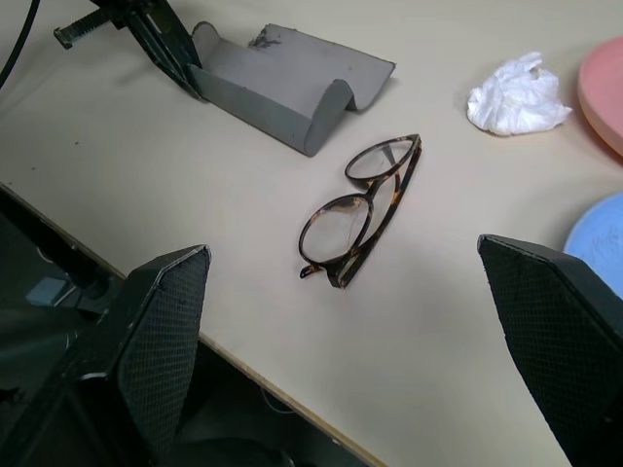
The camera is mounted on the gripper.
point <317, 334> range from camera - 8.2 inches.
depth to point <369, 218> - 9.8 inches.
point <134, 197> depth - 10.6 inches.
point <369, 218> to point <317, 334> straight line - 3.3 inches.
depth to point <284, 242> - 9.6 inches.
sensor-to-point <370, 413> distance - 7.3 inches.
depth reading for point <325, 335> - 8.2 inches.
